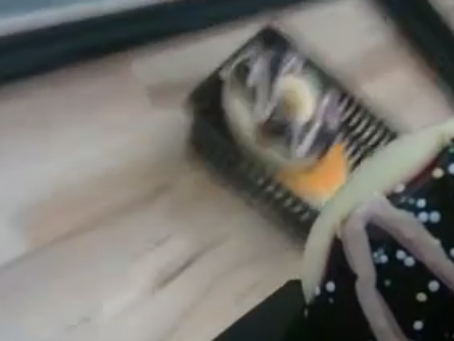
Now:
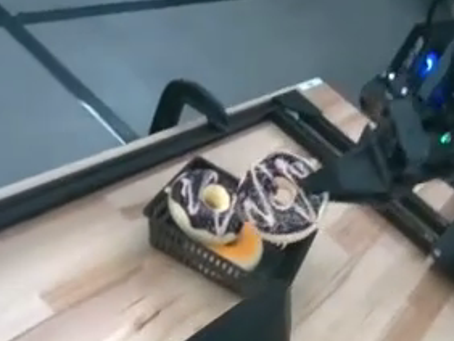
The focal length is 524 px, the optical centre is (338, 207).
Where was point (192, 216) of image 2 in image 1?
[260, 123]
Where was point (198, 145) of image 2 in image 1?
[266, 7]
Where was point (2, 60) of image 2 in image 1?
out of view
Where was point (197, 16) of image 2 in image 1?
out of view
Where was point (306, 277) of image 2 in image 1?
hidden
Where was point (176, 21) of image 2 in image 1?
out of view
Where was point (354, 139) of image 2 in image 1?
out of view
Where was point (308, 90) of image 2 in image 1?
out of view
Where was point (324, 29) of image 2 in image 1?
out of view
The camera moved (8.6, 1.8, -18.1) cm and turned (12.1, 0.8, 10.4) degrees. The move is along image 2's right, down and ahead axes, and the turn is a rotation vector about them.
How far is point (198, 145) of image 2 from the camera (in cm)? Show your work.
Same point in image 1: (266, 7)
Lens distortion: small
Corrected for the turn = (266, 7) rotated by (-12.1, -0.8, -10.4) degrees = (239, 141)
Shift in x = 239 - 198 = 41 px
Pixels from centre = 239 - 338 = -99 px
Depth = (focal length * move right - pixels from centre * move ahead) / shift = (524 * 8.6 - (-99) * (-18.1)) / 41 = (4506.4 - 1791.9) / 41 = 2714.5 / 41 = 66.2 cm
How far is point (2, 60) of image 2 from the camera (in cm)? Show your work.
Same point in image 1: out of view, so can't triangulate
Depth: about 187.2 cm
